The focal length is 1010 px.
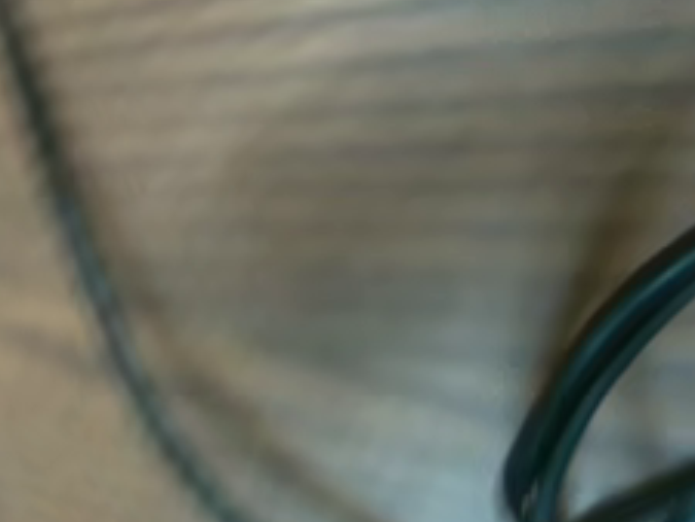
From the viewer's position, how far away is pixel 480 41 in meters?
0.167

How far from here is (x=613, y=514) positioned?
18.0cm

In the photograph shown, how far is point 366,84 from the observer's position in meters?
0.175

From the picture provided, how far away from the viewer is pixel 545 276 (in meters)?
0.173

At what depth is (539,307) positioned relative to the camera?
0.574ft

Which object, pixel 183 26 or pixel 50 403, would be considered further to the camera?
pixel 50 403

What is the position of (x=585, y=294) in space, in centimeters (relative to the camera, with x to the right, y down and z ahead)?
(3.9, 0.5, 17.2)

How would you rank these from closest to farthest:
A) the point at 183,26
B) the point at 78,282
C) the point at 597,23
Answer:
the point at 597,23, the point at 183,26, the point at 78,282

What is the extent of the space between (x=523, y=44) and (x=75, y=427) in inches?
4.80

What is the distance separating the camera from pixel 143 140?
0.191 meters

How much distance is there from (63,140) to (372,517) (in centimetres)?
9.5

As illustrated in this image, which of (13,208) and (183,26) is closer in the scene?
(183,26)

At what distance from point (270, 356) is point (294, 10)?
6.5 cm

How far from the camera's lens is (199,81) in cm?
18.4

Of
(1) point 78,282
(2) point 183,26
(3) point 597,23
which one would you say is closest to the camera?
(3) point 597,23

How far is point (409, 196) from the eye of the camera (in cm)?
17.7

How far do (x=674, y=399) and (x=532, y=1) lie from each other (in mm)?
69

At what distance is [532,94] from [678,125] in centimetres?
2.3

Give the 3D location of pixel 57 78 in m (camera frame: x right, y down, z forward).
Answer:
(-0.058, -0.036, 0.194)

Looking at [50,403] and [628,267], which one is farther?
[50,403]

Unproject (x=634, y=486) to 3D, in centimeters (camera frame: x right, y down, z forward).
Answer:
(4.8, 3.7, 17.8)

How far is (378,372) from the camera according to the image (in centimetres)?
18.7

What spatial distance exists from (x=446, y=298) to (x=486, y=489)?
1.40 inches
